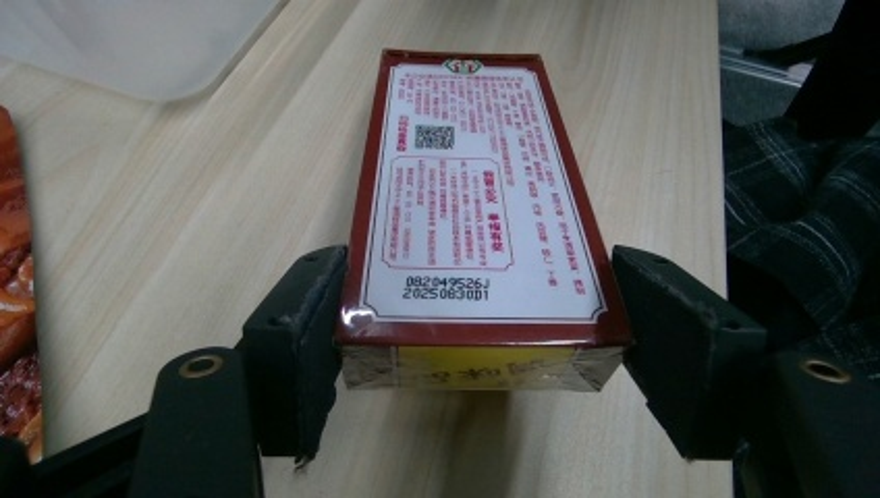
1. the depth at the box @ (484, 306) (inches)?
3.1 in
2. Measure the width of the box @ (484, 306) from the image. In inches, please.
2.0 in
